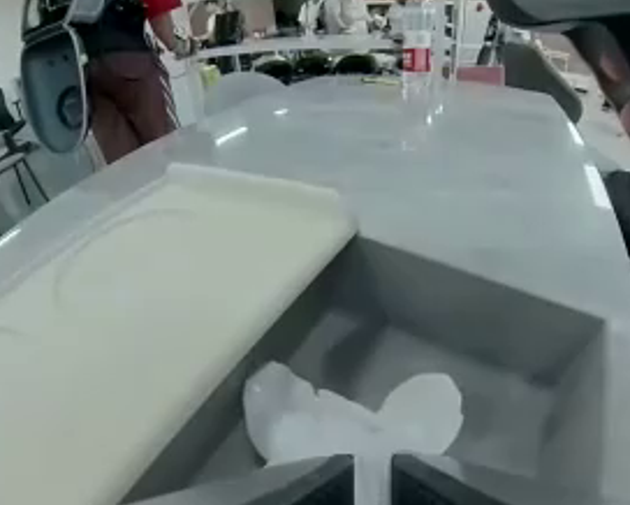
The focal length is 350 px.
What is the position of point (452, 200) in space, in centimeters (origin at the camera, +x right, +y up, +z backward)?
(13.0, 5.2, -31.7)

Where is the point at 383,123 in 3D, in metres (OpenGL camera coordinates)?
(0.105, 0.209, -0.544)

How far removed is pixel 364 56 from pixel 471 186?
7.945 ft

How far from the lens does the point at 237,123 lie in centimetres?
64.3

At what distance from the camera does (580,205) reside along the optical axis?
0.936 ft

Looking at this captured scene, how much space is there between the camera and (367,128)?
0.529 m

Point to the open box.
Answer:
[594, 355]

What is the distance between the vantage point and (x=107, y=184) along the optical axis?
49.1cm

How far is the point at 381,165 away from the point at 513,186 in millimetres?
152

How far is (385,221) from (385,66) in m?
2.424

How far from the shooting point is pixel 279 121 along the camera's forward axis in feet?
2.033

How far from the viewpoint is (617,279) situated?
198 millimetres

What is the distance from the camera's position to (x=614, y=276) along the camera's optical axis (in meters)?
0.201

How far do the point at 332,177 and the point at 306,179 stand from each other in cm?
2.9

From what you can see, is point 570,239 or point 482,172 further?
point 482,172

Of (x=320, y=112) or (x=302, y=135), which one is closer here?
(x=302, y=135)

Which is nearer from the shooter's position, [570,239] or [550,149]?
[570,239]

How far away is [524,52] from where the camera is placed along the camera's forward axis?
948 millimetres
